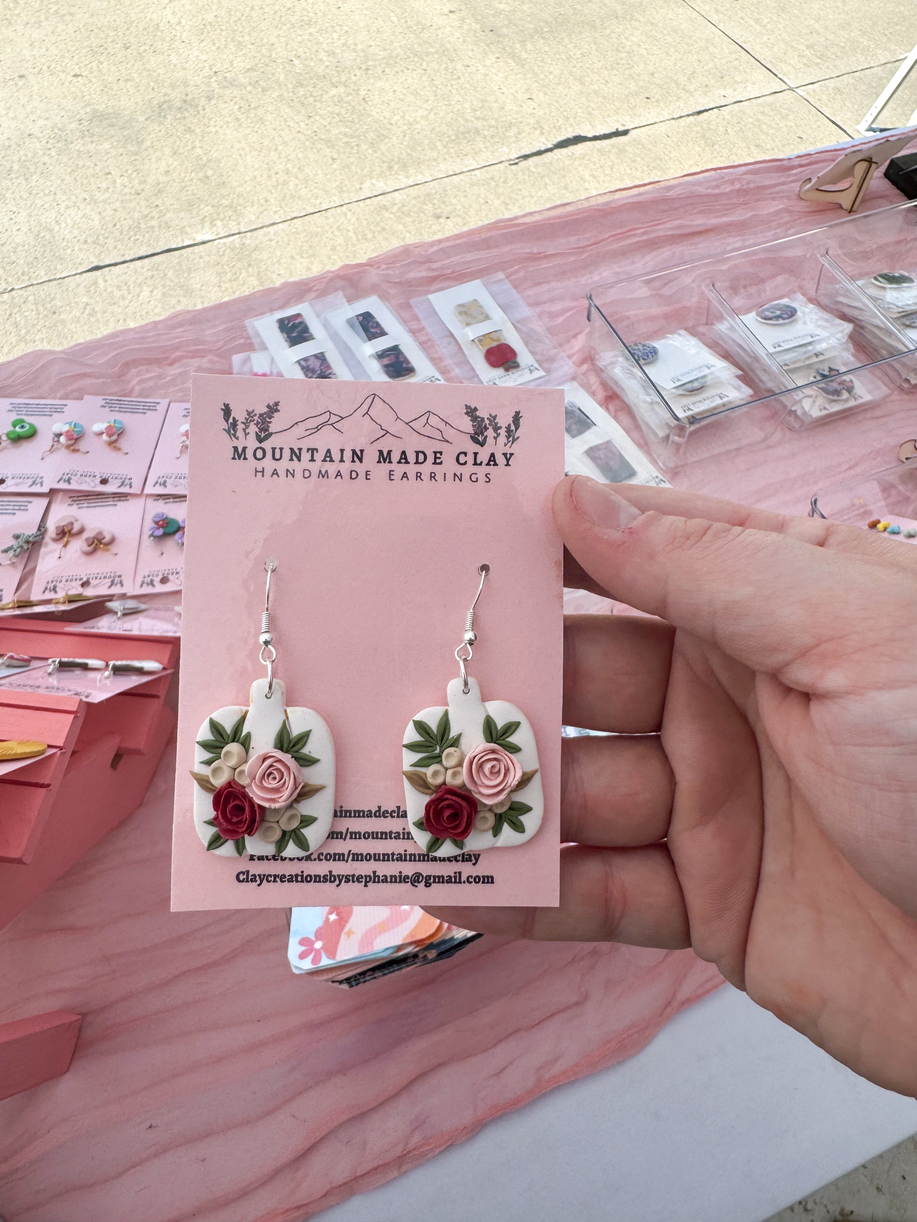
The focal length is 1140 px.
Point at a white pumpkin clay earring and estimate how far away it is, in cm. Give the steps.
Pixel: (264, 770)
Edges: (262, 851), (272, 560)
Span in pixels = √((272 − 262)² + (851 − 560)²) = 291 px
True span ≈ 5.2 cm
Distance = focal length × true span ÷ span in pixels = 1140 × 5.2 ÷ 291 = 20.4 cm
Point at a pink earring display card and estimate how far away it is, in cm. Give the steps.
Pixel: (371, 646)
Edges: (360, 903), (378, 386)
Span in pixels = √((378 − 360)² + (903 − 386)²) = 517 px
True span ≈ 9.4 cm
Distance = focal length × true span ÷ span in pixels = 1140 × 9.4 ÷ 517 = 20.7 cm
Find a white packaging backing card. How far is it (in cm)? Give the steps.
Pixel: (380, 342)
Edges: (333, 309), (440, 382)
Span in pixels = √((440 − 333)² + (382 − 309)²) = 130 px
True span ≈ 4.6 cm
Distance = focal length × true span ÷ span in pixels = 1140 × 4.6 ÷ 130 = 40.3 cm
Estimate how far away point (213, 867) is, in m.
0.206
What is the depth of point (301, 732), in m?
0.206
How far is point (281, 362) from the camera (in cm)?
40.0
